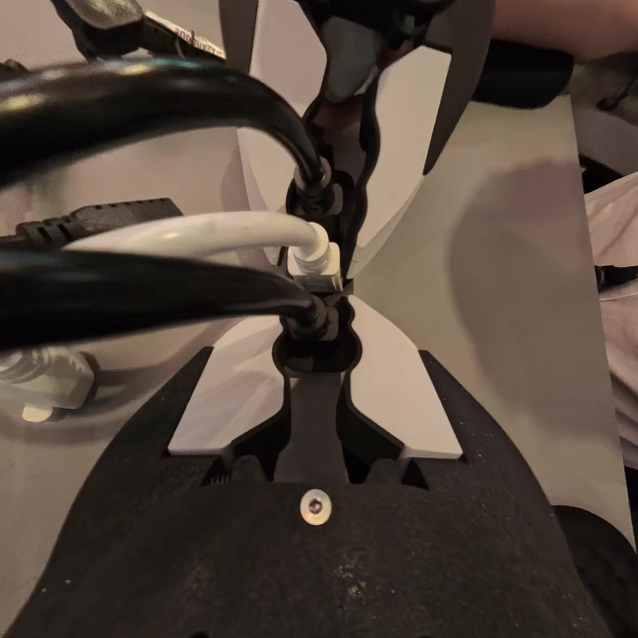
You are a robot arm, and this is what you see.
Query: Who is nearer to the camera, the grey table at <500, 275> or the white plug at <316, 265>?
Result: white plug
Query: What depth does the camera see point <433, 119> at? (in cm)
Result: 10.8
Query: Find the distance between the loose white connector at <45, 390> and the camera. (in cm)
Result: 11.6
